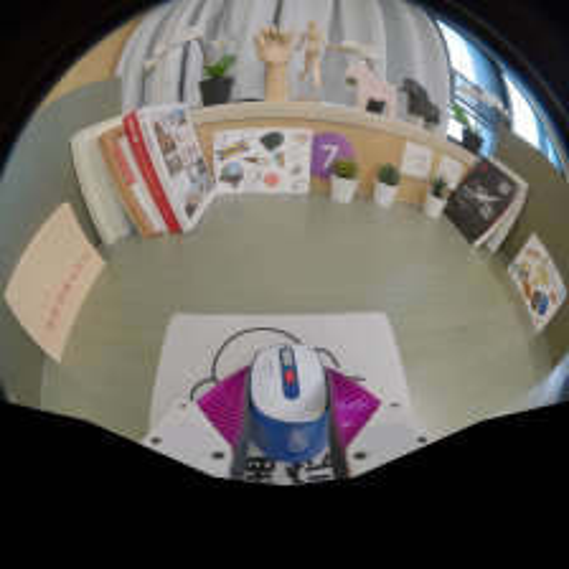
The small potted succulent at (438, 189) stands 3.9 inches high.
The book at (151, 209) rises 7.3 inches from the tabletop.
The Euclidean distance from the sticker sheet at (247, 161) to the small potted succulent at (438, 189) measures 17.9 inches.
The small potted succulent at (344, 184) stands 3.5 inches high.
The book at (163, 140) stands 8.5 inches high.
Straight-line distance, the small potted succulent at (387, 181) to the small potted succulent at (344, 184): 4.2 inches.
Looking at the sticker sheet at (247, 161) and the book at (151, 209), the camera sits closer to the book.
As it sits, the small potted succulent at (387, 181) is 3.6 inches tall.
